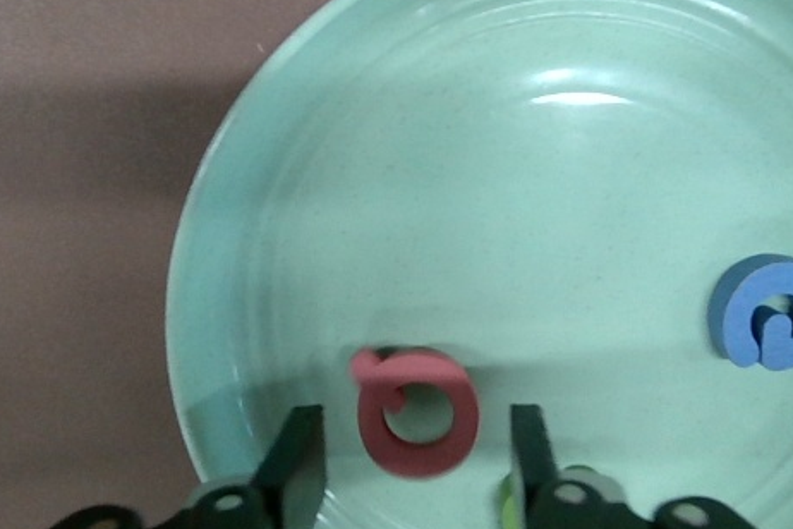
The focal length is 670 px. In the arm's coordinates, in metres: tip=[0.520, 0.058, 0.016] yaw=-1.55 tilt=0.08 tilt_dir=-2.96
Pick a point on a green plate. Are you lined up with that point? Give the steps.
Green plate: pixel (510, 158)
Where the gripper would land: (416, 413)
Gap right in the picture ≈ 0.025 m
Gap up in the picture ≈ 0.066 m
Picture right, in the arm's axes = (cos(yaw), sin(yaw)) = (cos(-1.55), sin(-1.55)) = (0.021, -1.000)
Picture up, in the arm's axes = (-sin(yaw), cos(yaw)) = (1.000, 0.021)
Move = gap right × picture right + gap up × picture up = 0.025 × (0.021, -1.000) + 0.066 × (1.000, 0.021) = (0.067, -0.024) m
Target = tip + move = (0.520, 0.058) + (0.067, -0.024) = (0.587, 0.034) m
Length of the move = √(0.067² + (-0.024)²) = 0.071 m
Lined up (within 0.02 m)? 0.071 ≥ 0.02, so no
